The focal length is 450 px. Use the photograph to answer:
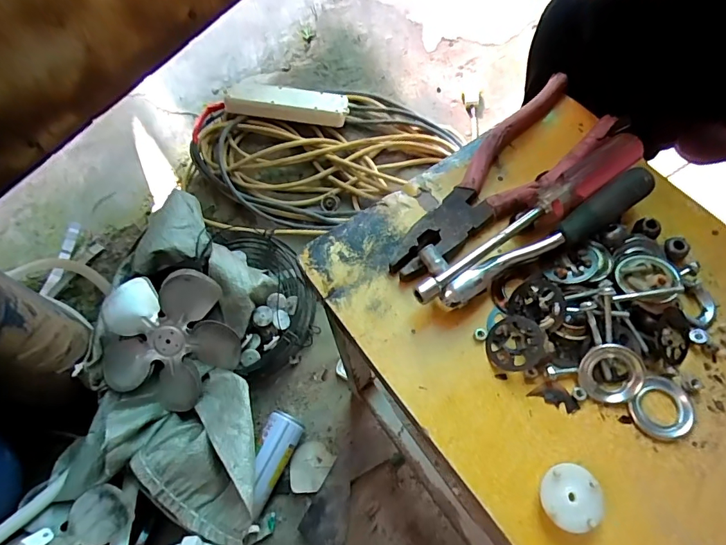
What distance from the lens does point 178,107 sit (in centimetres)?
93.8

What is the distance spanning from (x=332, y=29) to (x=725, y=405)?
3.254 feet

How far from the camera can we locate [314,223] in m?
0.787

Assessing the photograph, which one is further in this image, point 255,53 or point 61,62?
point 255,53

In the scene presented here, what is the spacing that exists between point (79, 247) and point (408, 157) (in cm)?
63.3

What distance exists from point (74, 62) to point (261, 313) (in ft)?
1.490

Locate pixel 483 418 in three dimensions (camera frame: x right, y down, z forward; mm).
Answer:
(66, 80, 245)

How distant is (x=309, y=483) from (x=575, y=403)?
1.562ft

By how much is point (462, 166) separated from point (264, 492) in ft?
1.644

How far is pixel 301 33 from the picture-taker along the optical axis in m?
1.010

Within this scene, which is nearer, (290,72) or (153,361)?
(153,361)

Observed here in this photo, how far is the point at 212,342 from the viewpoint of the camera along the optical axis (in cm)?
60.8

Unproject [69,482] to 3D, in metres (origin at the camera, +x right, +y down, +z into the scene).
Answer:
(-0.363, 0.260, 0.552)

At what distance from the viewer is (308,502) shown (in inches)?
24.15

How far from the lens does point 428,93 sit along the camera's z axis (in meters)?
0.928

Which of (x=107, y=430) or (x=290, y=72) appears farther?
(x=290, y=72)

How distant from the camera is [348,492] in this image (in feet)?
2.016

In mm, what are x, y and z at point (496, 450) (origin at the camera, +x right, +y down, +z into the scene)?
(71, 94, 237)

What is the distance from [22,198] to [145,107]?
0.294 meters

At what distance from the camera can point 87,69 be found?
667 mm

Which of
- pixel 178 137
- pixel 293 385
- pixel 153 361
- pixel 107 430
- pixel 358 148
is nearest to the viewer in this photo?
pixel 107 430

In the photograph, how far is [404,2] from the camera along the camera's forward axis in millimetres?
1024

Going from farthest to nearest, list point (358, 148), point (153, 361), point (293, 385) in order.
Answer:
point (358, 148)
point (293, 385)
point (153, 361)
